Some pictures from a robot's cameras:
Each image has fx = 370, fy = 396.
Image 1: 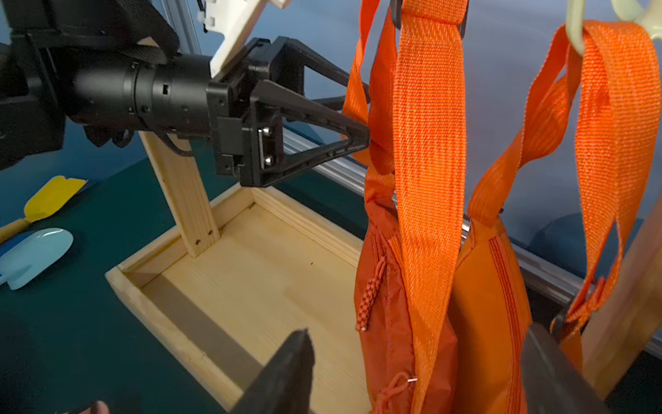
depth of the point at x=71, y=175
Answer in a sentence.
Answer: The estimated depth of the point at x=71, y=175 from the camera is 80.7 cm.
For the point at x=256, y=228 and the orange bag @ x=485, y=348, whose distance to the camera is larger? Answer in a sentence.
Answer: Seen from the camera, of the point at x=256, y=228 and the orange bag @ x=485, y=348 the further one is the point at x=256, y=228.
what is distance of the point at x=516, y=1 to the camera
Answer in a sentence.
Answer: The depth of the point at x=516, y=1 is 35.4 cm.
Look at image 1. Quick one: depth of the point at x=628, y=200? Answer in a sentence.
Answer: The distance from the camera to the point at x=628, y=200 is 13.5 cm.
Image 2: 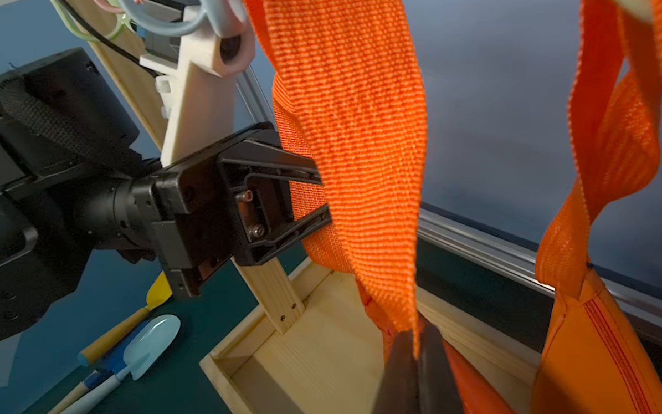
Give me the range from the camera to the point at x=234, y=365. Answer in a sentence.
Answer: Along the camera's viewing axis, the point at x=234, y=365 is 60.8 cm out.
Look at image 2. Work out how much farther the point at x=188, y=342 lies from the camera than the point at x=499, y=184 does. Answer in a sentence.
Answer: The additional distance from the camera to the point at x=188, y=342, beyond the point at x=499, y=184, is 24.8 cm.
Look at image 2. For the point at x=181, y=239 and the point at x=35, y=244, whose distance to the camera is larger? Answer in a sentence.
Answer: Of the point at x=181, y=239 and the point at x=35, y=244, the one sitting further away is the point at x=35, y=244.
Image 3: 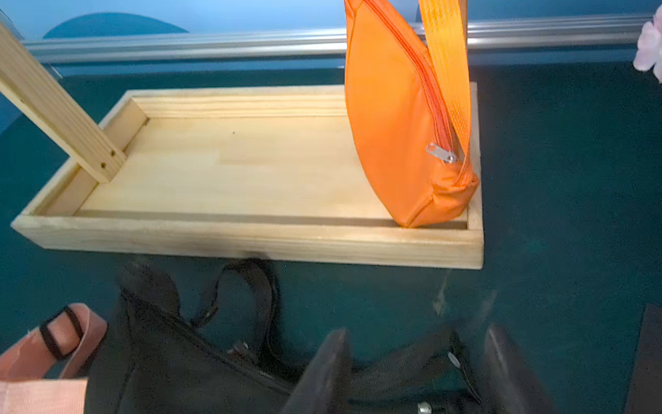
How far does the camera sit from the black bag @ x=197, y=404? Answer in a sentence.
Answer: The z-distance from the camera to the black bag @ x=197, y=404 is 37.0 cm.
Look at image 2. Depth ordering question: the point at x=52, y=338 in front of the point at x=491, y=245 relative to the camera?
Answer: no
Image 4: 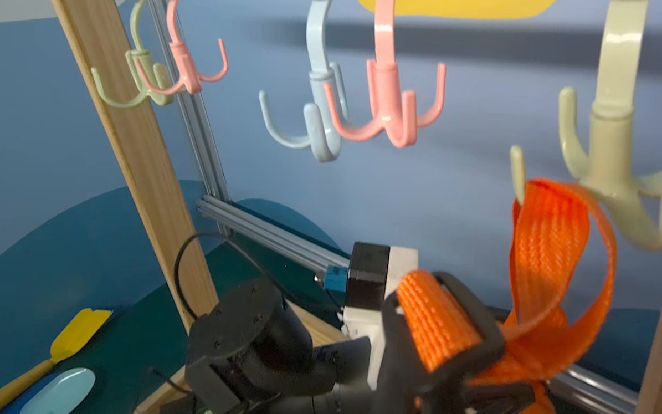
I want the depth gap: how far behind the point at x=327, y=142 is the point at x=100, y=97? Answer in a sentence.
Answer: The front-to-back separation from the point at x=327, y=142 back to the point at x=100, y=97 is 21.8 cm.
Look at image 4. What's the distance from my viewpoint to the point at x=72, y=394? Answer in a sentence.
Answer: The distance from the camera to the point at x=72, y=394 is 71.6 cm.
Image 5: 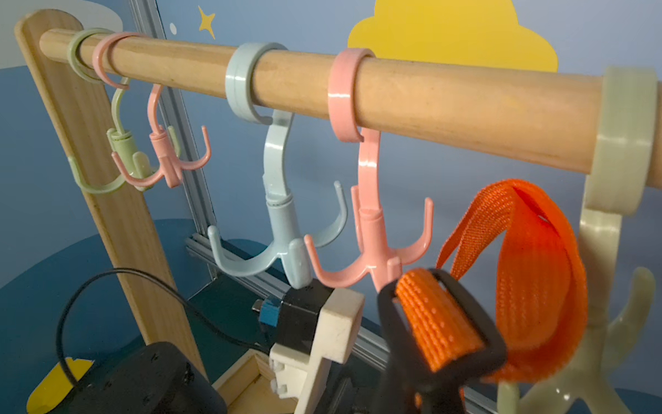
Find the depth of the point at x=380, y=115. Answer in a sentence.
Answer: The range from the camera to the point at x=380, y=115 is 13.9 cm.
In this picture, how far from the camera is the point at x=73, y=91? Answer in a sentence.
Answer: The range from the camera to the point at x=73, y=91 is 41.2 cm.
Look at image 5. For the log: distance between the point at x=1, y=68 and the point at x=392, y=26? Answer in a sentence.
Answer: The point at x=1, y=68 and the point at x=392, y=26 sit about 63.1 cm from each other.
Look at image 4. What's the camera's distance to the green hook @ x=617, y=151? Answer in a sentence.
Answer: The depth of the green hook @ x=617, y=151 is 11.9 cm.
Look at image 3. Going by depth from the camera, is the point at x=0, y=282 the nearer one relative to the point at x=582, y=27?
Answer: no
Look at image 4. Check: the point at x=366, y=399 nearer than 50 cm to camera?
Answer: yes
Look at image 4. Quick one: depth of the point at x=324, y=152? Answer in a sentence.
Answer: From where the picture was taken, the point at x=324, y=152 is about 22.0 cm away.
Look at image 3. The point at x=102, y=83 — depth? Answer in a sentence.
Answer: The picture puts the point at x=102, y=83 at a depth of 77.9 cm.
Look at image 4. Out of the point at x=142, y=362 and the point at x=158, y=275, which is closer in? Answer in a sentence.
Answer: Comparing the point at x=142, y=362 and the point at x=158, y=275, the smaller distance from the camera belongs to the point at x=142, y=362.
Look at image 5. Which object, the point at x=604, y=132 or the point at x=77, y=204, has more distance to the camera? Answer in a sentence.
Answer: For the point at x=604, y=132 versus the point at x=77, y=204, the deeper object is the point at x=77, y=204.
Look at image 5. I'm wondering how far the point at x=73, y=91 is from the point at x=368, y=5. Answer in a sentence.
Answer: The distance separating the point at x=368, y=5 and the point at x=73, y=91 is roughly 31.2 cm.
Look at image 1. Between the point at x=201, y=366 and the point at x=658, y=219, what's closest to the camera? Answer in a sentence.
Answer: Weighing the point at x=201, y=366 against the point at x=658, y=219 for camera distance, the nearer is the point at x=658, y=219.
